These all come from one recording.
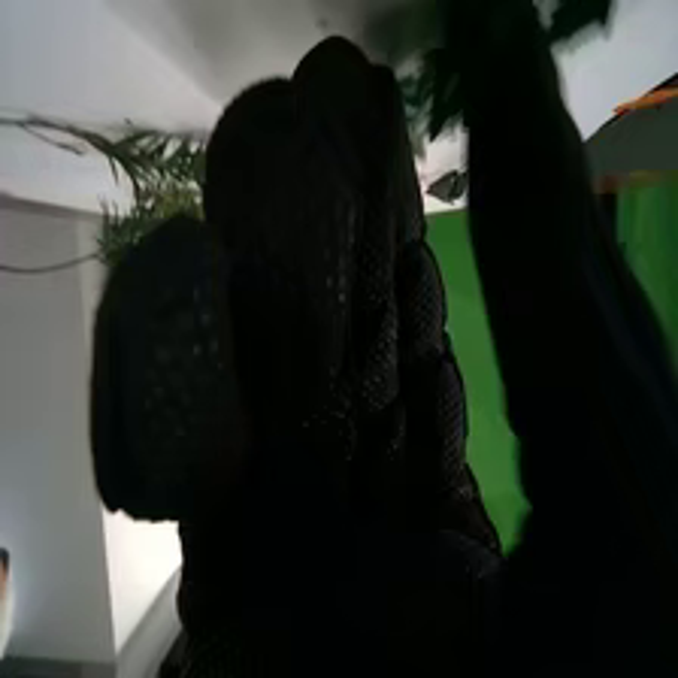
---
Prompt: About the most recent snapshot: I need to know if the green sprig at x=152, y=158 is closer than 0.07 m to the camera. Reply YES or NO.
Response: NO

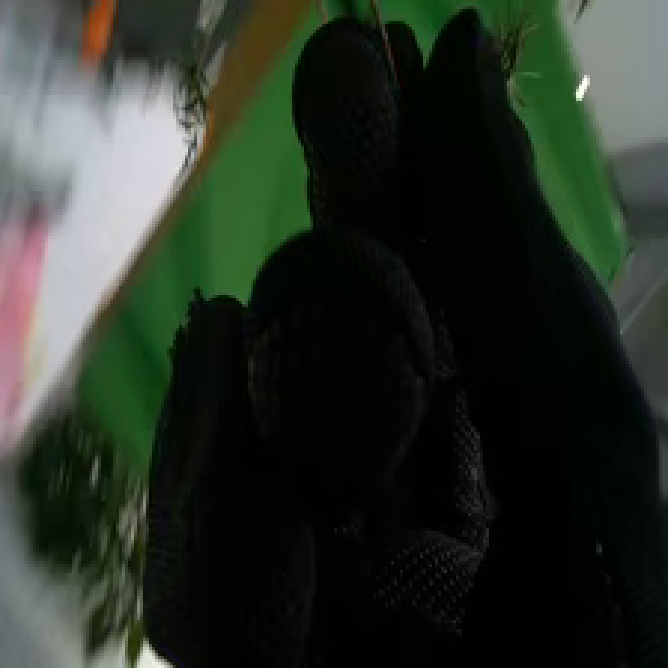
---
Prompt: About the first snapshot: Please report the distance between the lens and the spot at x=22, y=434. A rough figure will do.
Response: about 2.6 m

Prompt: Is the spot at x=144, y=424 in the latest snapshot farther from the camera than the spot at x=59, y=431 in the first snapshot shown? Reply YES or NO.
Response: NO

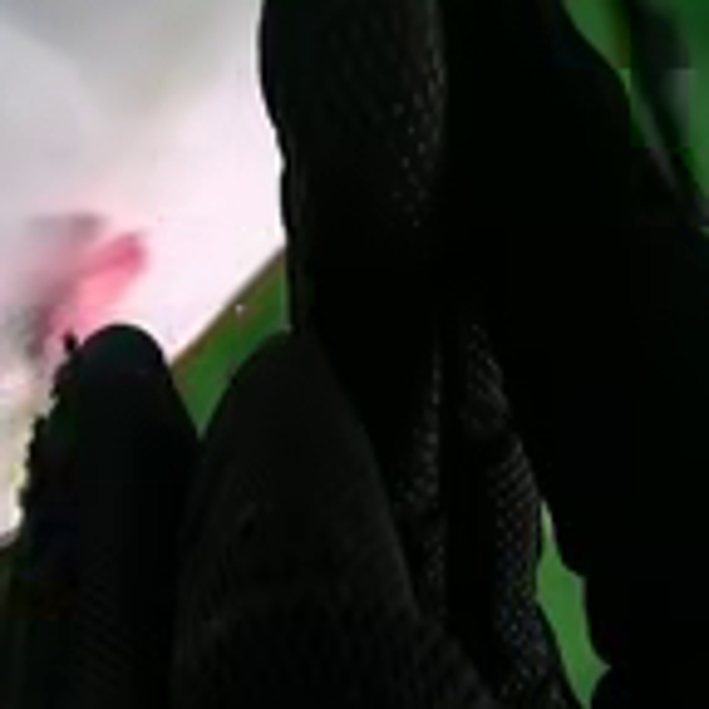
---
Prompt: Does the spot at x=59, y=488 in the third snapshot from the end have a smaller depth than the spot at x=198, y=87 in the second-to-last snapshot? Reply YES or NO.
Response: NO

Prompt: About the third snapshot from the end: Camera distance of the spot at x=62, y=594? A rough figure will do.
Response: about 2.6 m

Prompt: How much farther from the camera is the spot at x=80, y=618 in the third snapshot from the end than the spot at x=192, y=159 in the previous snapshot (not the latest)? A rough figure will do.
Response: 2.3 m

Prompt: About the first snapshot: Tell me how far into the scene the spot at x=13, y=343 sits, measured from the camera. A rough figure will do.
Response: about 2.5 m

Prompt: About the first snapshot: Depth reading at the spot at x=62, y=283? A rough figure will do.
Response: about 2.5 m

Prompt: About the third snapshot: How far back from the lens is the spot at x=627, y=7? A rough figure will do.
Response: about 0.4 m

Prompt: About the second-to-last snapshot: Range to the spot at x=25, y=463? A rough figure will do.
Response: about 2.4 m

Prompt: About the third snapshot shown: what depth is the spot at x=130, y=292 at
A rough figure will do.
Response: about 0.2 m

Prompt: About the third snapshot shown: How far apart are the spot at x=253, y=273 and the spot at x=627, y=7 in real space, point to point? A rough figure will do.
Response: about 0.3 m

